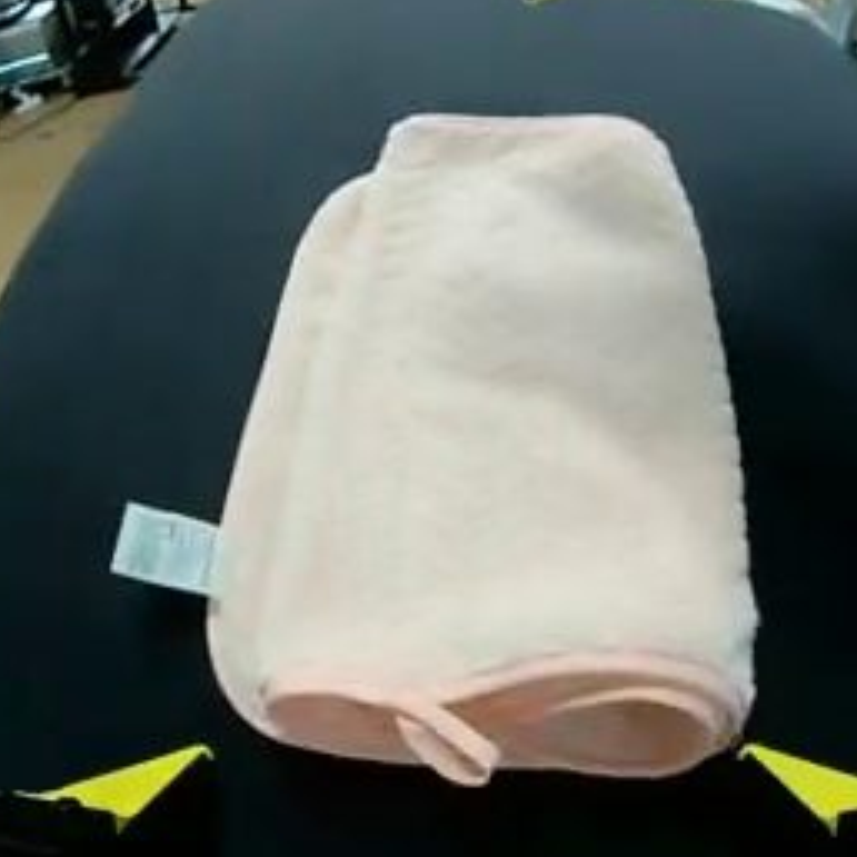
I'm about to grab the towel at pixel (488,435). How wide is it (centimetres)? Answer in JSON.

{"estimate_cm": 21.4}

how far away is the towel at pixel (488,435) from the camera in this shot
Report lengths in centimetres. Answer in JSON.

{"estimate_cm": 26.7}

